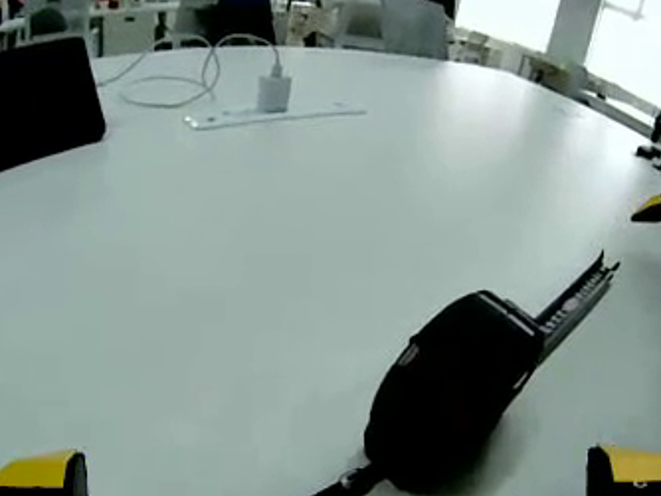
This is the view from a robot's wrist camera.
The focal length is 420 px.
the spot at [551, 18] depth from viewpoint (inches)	177.5
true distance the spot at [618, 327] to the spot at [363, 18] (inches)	66.7
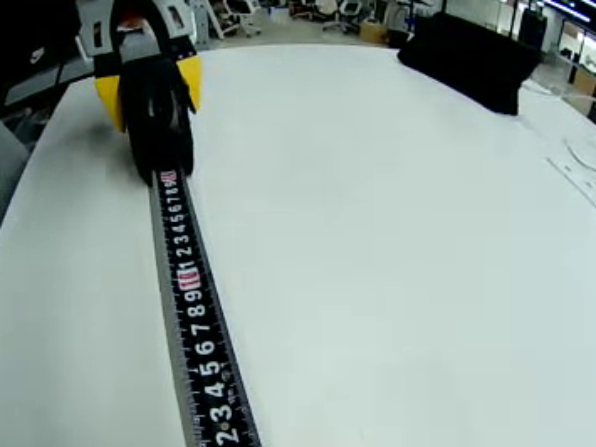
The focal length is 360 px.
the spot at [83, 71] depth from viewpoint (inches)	29.6
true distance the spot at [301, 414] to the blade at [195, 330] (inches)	2.3
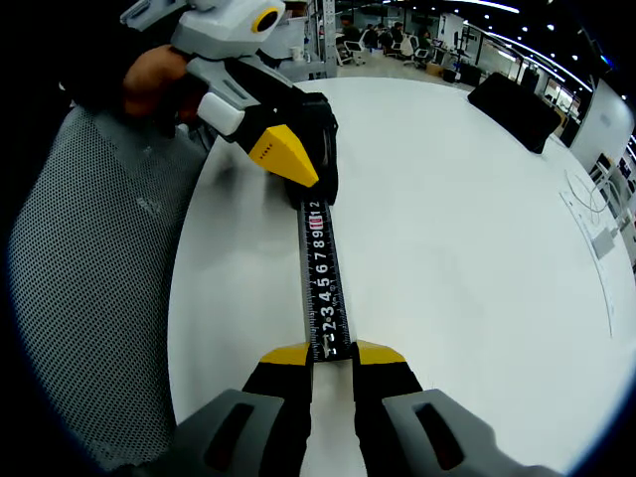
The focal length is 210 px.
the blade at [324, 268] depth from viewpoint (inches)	5.5
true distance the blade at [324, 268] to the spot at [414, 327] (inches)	2.9
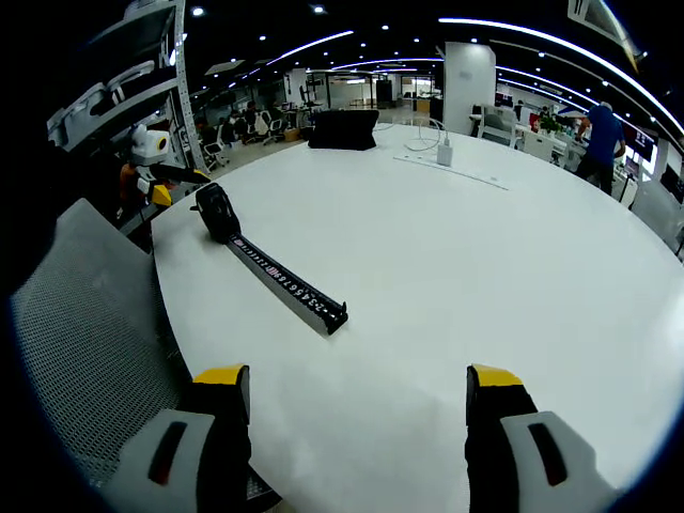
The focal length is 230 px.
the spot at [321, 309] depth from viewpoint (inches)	7.7
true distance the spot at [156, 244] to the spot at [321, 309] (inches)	16.8
